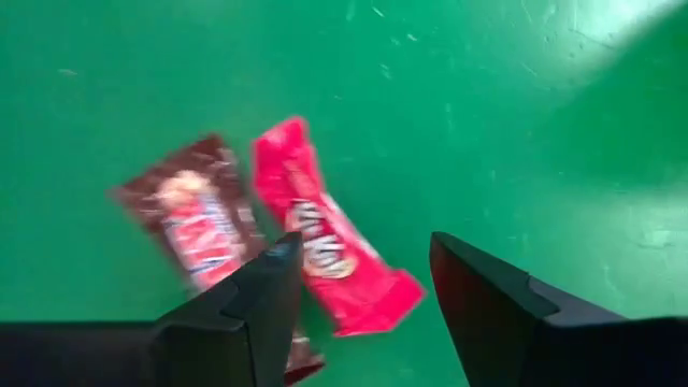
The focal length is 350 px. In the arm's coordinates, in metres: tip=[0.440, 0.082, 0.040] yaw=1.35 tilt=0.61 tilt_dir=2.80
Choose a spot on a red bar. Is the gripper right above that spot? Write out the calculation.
Red bar: pixel (328, 242)
Where the gripper would land: (365, 256)
Offset right in the picture ~ -0.014 m
Offset up in the picture ~ 0.005 m
Picture right, in the arm's axes = (cos(yaw), sin(yaw)) = (cos(1.35), sin(1.35)) = (0.219, 0.976)
Picture up, in the arm's axes = (-sin(yaw), cos(yaw)) = (-0.976, 0.219)
Move = offset right * picture right + offset up * picture up = -0.014 * (0.219, 0.976) + 0.005 * (-0.976, 0.219) = (-0.008, -0.013) m
Target = tip + move = (0.440, 0.082) + (-0.008, -0.013) = (0.432, 0.069) m
Length of the move = sqrt((-0.008)**2 + (-0.013)**2) = 0.015 m
Lined up (within 0.02 m)? 0.015 < 0.02, so yes
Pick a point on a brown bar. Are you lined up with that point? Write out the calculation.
Brown bar: pixel (204, 237)
Where the gripper would land: (365, 256)
Offset right in the picture ~ -0.058 m
Offset up in the picture ~ 0.006 m
Picture right, in the arm's axes = (cos(yaw), sin(yaw)) = (cos(1.35), sin(1.35)) = (0.219, 0.976)
Picture up, in the arm's axes = (-sin(yaw), cos(yaw)) = (-0.976, 0.219)
Move = offset right * picture right + offset up * picture up = -0.058 * (0.219, 0.976) + 0.006 * (-0.976, 0.219) = (-0.019, -0.055) m
Target = tip + move = (0.440, 0.082) + (-0.019, -0.055) = (0.421, 0.027) m
Length of the move = sqrt((-0.019)**2 + (-0.055)**2) = 0.058 m
Lined up (within 0.02 m)? 0.058 >= 0.02, so no
